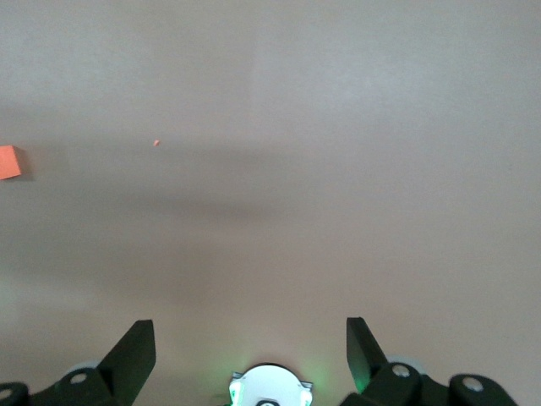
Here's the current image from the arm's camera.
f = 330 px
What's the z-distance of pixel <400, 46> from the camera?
540 mm

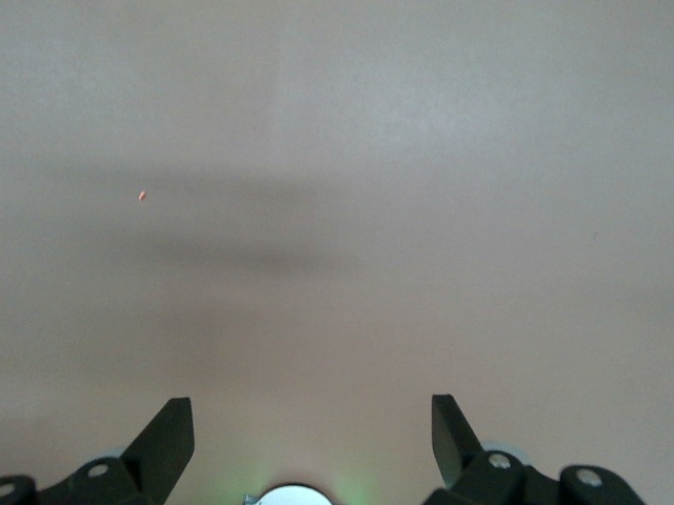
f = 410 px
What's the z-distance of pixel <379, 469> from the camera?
697 mm

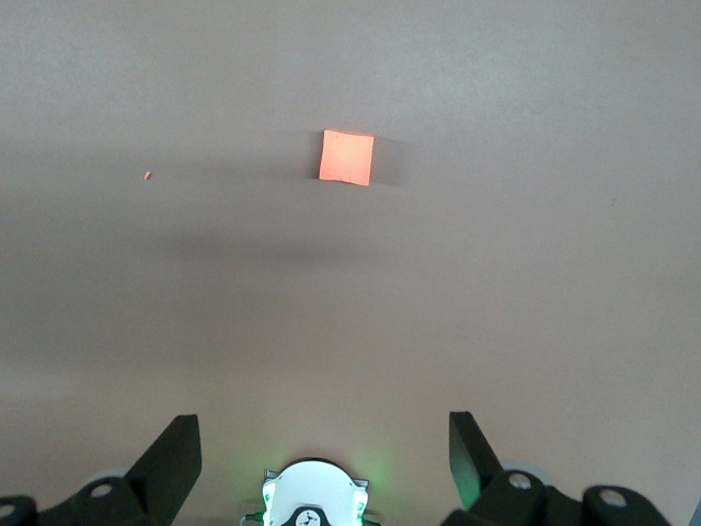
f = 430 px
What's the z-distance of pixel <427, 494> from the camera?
766 mm

